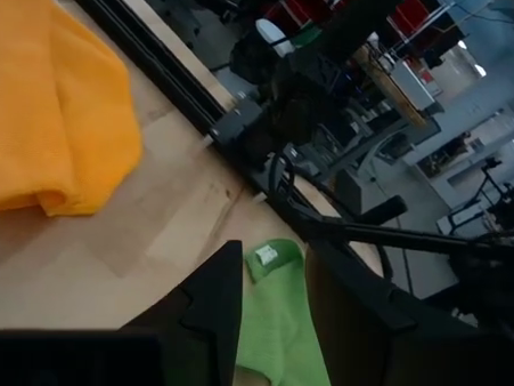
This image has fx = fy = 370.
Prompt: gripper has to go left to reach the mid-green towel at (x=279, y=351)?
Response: No.

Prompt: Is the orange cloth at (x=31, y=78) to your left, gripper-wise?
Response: Yes.

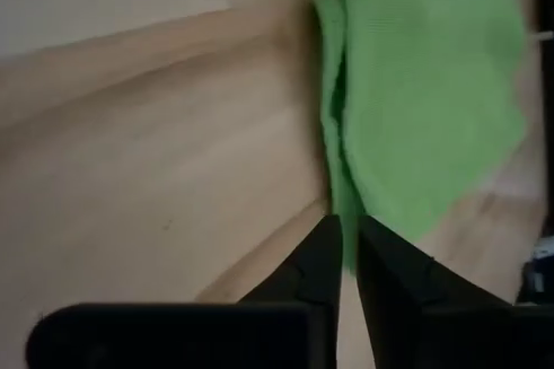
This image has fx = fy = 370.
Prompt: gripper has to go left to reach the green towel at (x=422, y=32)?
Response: No.

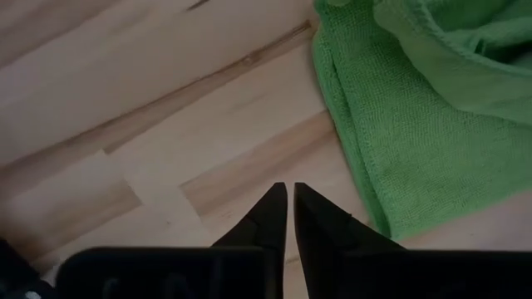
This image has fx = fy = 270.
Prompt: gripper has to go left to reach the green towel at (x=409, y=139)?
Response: No.

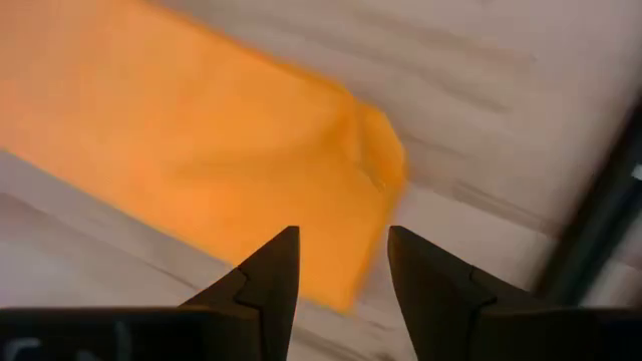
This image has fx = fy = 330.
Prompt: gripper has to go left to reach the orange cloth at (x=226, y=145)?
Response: Yes.

